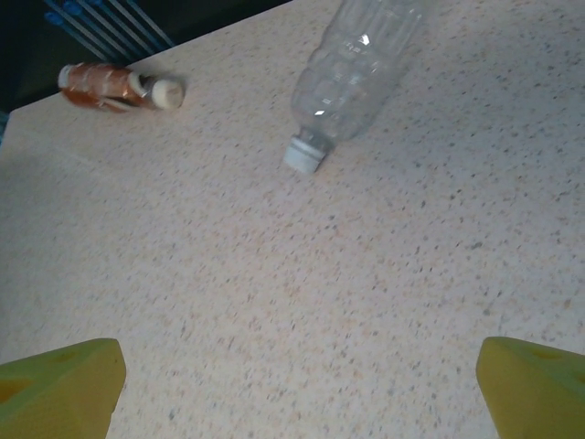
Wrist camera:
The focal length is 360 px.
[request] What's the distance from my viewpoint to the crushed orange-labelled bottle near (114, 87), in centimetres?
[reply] It's 41.1 centimetres away.
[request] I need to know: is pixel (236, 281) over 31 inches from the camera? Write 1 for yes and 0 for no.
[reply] 0
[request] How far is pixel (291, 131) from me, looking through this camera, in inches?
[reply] Its depth is about 13.3 inches.
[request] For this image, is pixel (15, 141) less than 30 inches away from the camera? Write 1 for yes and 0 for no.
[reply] 1
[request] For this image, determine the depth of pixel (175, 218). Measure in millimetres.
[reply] Depth: 373 millimetres.
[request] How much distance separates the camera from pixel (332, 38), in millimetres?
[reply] 264 millimetres.
